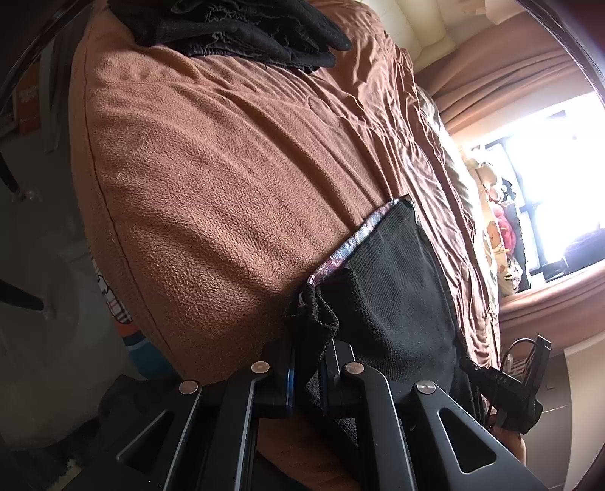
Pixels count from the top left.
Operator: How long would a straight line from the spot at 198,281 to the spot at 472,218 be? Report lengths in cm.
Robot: ~102.0 centimeters
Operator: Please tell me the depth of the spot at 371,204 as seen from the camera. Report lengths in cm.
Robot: ~25.1 centimeters
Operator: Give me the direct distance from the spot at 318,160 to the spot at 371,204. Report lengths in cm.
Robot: ~8.3 centimeters
